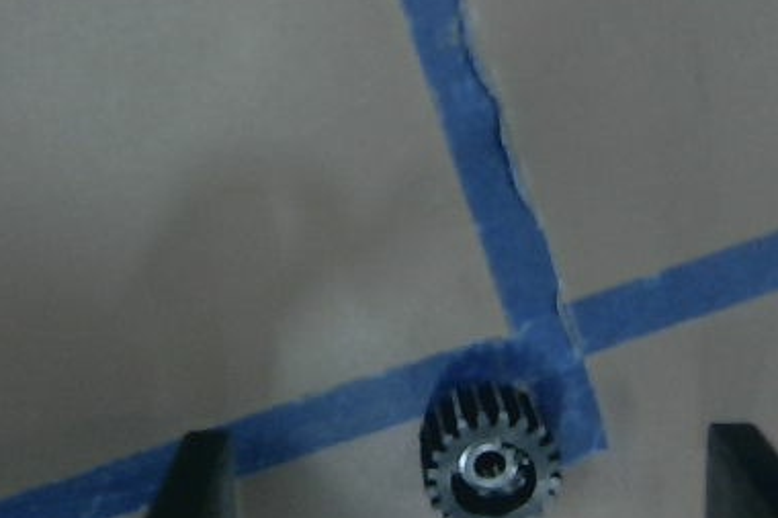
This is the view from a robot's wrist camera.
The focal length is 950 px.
Compute the x-y correction (gripper frame, no approach) needed to point the gripper at the small dark toothed bearing gear at (490,451). right 0.003m, up 0.006m
From this vantage point, how far off is the small dark toothed bearing gear at (490,451)? 0.151m
